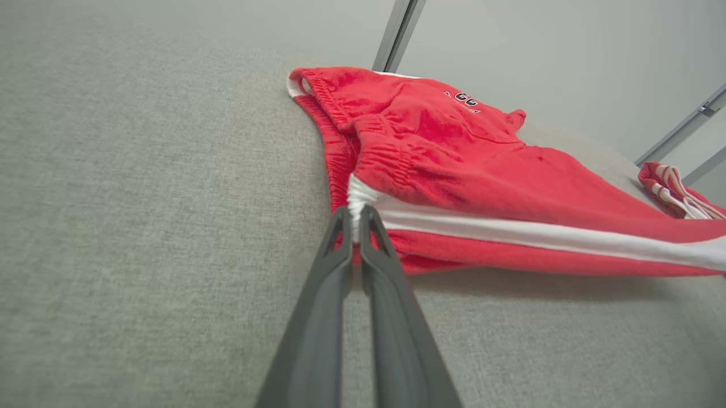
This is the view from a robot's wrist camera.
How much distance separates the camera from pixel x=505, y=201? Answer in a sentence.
Along the camera's viewing axis, pixel x=505, y=201 is 14.1 centimetres out.
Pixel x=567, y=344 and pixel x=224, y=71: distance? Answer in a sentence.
Pixel x=224, y=71 lies at a distance from pixel x=567, y=344 of about 32.3 centimetres.
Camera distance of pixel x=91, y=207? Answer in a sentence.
Relative to the camera, pixel x=91, y=207 sits at a depth of 12.4 centimetres.
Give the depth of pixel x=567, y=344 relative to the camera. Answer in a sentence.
The camera is separated from pixel x=567, y=344 by 15.6 centimetres.
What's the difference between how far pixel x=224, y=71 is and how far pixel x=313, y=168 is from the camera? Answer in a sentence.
The camera's distance to pixel x=224, y=71 is greater than its distance to pixel x=313, y=168 by 5.9 centimetres.
